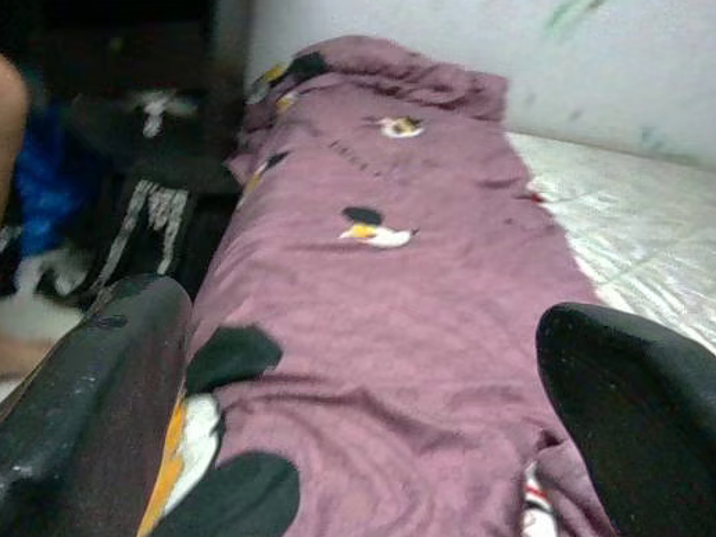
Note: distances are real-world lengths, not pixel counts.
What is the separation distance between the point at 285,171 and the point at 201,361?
0.425 m

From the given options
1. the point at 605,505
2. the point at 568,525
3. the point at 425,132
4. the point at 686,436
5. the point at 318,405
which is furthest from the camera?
the point at 425,132

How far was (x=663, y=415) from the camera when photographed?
2.73 inches

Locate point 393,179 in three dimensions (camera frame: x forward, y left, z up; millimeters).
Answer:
(875, -53, 136)

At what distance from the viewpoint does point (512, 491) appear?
14.74 inches

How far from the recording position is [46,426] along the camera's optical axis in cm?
5.6

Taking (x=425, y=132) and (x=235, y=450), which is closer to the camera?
(x=235, y=450)

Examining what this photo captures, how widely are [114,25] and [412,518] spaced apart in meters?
0.934

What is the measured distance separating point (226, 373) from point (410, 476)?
0.169 meters

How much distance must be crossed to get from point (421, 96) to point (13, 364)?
0.970 m

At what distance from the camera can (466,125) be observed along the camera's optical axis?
3.951 ft

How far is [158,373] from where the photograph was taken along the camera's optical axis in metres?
0.083

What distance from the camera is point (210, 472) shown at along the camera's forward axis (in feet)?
1.212

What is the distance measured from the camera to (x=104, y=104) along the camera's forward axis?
1010 millimetres

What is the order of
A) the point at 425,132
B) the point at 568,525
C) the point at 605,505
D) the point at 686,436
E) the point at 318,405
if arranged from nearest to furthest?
the point at 686,436 < the point at 605,505 < the point at 568,525 < the point at 318,405 < the point at 425,132

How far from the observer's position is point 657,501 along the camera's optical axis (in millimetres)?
72

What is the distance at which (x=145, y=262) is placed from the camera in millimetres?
1050

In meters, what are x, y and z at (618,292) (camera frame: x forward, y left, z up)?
(0.738, -0.333, -0.031)

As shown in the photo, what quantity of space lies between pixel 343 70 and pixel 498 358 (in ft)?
3.082

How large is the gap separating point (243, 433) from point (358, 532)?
0.112 meters

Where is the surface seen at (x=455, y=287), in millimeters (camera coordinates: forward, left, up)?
(614, -105, -21)

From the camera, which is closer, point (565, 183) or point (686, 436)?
point (686, 436)

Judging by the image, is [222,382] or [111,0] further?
[111,0]
